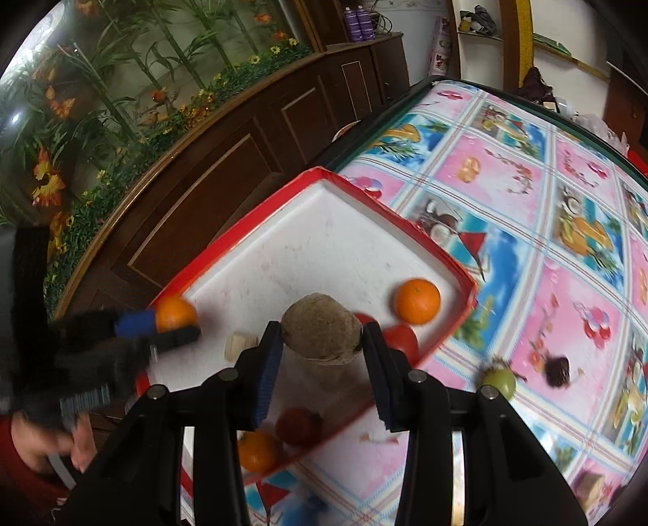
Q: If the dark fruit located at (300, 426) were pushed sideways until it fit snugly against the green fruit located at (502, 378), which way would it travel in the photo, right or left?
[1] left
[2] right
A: 2
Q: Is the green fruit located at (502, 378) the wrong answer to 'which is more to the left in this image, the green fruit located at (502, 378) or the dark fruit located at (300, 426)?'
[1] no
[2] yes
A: 2
